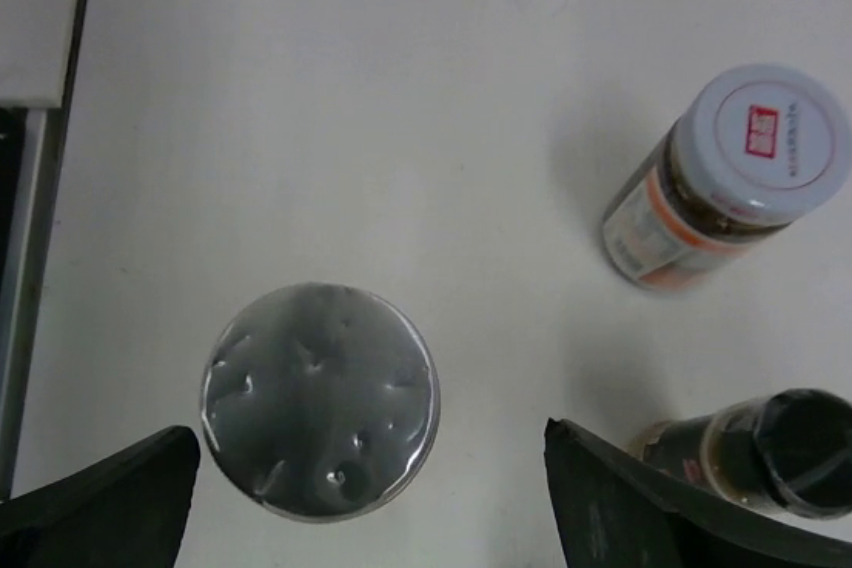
How wide do my fingers need to spread to hold the white-lidded jar seen at <760, 153>? Answer: 55 millimeters.
For my depth test, please say which of the white-lidded jar seen at <760, 153> and the black-lidded jar seen at <794, 450> is the farther object. Answer: The white-lidded jar.
How far apart are the white-lidded jar seen at <760, 153> and the black-lidded jar seen at <794, 450> in real space, point to point? Answer: 108 millimeters.
